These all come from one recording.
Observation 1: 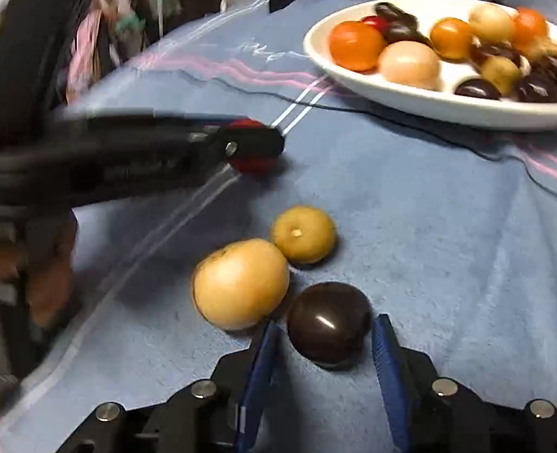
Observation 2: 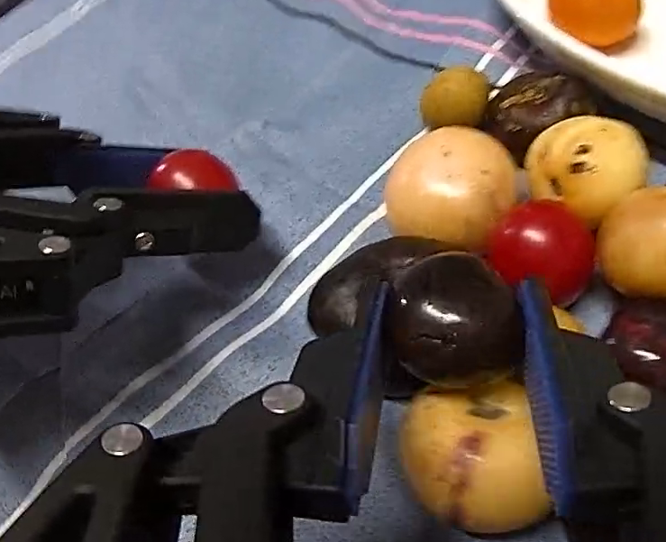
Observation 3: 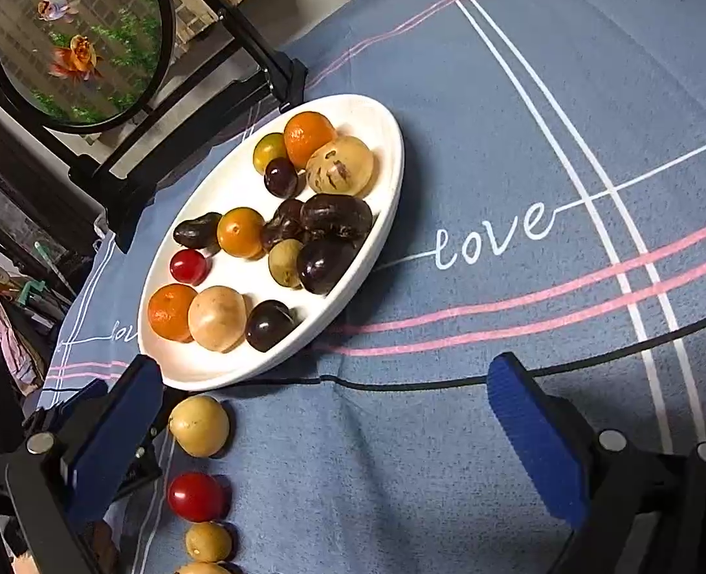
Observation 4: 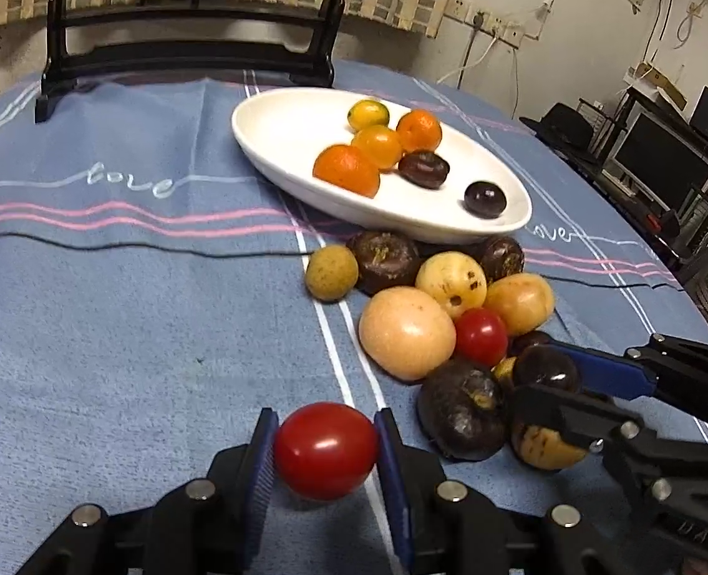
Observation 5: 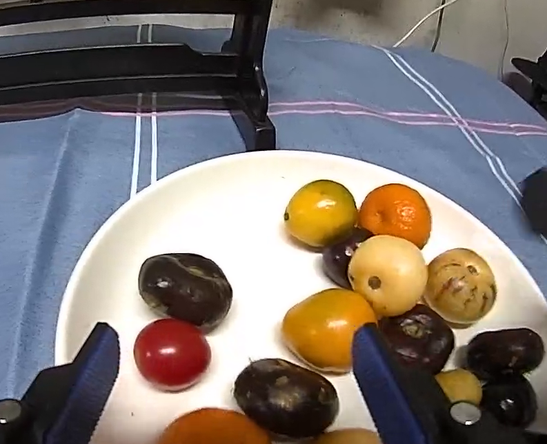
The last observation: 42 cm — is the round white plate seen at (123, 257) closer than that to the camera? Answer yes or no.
yes
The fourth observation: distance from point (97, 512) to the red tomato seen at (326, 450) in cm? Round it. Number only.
6
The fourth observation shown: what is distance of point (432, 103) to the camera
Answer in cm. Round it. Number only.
54
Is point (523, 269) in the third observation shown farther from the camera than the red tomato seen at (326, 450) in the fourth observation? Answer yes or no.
yes
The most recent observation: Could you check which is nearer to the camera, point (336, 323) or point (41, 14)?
point (336, 323)
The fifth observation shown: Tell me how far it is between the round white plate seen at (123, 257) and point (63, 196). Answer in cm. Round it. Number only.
8
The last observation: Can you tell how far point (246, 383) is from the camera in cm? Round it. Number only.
15
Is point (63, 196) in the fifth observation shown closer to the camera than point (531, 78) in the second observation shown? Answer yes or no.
no
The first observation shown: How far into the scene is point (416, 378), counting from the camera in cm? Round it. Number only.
8
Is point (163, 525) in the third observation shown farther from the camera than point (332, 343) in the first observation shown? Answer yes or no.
yes
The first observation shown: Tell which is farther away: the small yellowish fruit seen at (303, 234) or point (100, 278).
point (100, 278)
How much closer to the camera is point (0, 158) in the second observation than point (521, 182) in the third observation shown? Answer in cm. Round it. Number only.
3
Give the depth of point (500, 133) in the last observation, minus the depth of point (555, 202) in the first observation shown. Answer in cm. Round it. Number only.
28
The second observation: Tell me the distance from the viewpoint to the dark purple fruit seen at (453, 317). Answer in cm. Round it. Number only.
11
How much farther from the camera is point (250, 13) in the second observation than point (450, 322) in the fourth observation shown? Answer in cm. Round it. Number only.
12
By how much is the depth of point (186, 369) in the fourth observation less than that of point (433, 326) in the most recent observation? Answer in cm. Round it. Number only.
5
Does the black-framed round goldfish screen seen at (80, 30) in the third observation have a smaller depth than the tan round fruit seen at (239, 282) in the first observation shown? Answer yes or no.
no
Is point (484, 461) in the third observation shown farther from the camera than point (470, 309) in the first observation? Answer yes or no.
yes
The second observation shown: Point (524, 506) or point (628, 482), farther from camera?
point (524, 506)
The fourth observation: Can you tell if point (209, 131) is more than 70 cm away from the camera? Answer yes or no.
no
